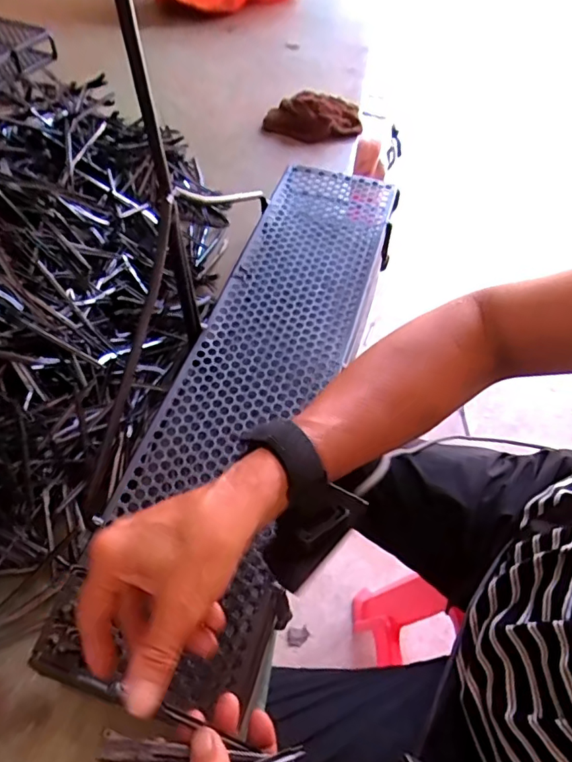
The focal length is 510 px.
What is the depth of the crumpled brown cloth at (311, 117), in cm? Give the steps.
Endpoints: (267, 113), (362, 132)
Physical size ≈ 15.8 cm
Apparent size = √((362 - 267)² + (132 - 113)²) = 97 px
Distance = focal length · physical size / apparent size = 510 · 15.8 / 97 = 83.1 cm
